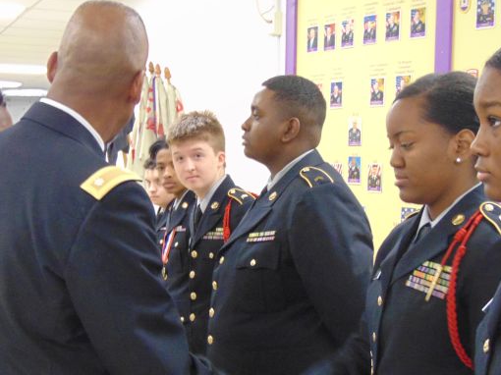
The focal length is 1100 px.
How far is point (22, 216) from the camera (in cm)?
214.4
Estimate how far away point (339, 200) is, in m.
3.018
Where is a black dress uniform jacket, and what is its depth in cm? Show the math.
Pixel: (205, 260)
Opposite edges: (192, 350), (227, 176)
Span in pixels = √((227 - 192)² + (350 - 176)²) = 177 px
Physical span ≈ 60.8 cm
Distance = focal length × physical span / span in pixels = 1100 × 60.8 / 177 = 377.9 cm
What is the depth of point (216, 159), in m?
3.984
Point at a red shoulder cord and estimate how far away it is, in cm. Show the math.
Pixel: (452, 285)
Opposite edges: (462, 361), (477, 210)
Span in pixels = √((477 - 462)² + (361 - 210)²) = 152 px
Physical span ≈ 32.5 cm
Distance = focal length × physical span / span in pixels = 1100 × 32.5 / 152 = 235.2 cm
